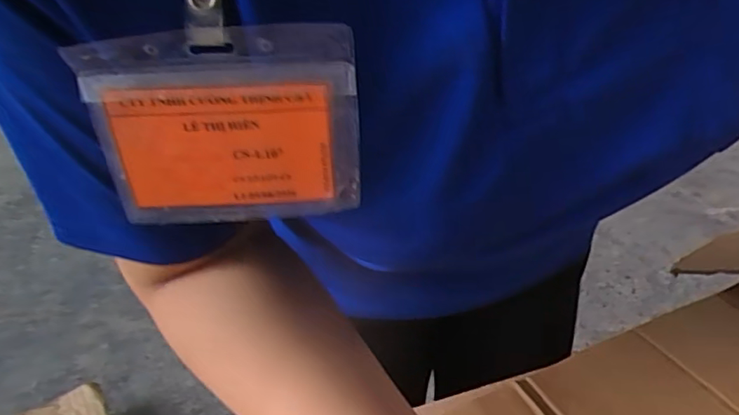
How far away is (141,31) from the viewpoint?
0.634 feet

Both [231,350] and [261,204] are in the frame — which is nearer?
[261,204]

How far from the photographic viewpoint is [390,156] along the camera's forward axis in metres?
0.23

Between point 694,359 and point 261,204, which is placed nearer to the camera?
point 261,204

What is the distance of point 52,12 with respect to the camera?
189 millimetres

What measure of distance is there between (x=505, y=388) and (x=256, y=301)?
0.957ft

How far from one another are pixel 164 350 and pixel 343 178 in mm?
1768

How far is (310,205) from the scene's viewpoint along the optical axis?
0.799 ft

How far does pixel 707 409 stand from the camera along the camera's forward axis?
0.46 metres

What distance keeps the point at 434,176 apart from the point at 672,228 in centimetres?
197.9

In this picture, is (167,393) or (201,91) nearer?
(201,91)

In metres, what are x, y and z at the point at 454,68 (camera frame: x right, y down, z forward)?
(0.033, -0.054, 0.219)

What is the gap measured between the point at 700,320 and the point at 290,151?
0.51 metres

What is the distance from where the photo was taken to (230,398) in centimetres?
30.1

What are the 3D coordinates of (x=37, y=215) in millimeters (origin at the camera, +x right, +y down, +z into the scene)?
(-1462, 36, 2463)

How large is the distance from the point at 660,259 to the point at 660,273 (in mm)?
100

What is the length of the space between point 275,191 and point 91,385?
131.6cm

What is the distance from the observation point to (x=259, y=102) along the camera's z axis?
212 millimetres

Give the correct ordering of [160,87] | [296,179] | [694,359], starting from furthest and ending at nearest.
1. [694,359]
2. [296,179]
3. [160,87]

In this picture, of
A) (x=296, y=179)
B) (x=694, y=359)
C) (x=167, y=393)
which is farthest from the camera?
(x=167, y=393)

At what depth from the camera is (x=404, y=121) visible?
8.87 inches

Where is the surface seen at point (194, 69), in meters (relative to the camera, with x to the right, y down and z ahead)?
(-0.064, -0.051, 0.205)

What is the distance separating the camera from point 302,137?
22.3 centimetres
